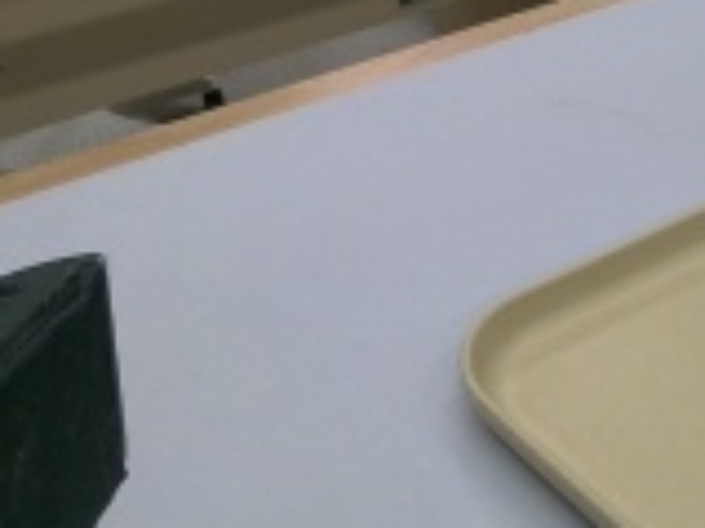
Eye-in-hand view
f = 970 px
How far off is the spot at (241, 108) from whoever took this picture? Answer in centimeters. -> 55.0 cm
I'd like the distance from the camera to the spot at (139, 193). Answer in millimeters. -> 419 mm
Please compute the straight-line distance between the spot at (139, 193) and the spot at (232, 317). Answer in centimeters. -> 12.2 cm
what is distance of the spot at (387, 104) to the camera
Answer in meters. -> 0.463 m
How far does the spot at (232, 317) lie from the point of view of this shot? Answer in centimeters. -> 31.9 cm
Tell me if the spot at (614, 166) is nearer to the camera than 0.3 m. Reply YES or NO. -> NO
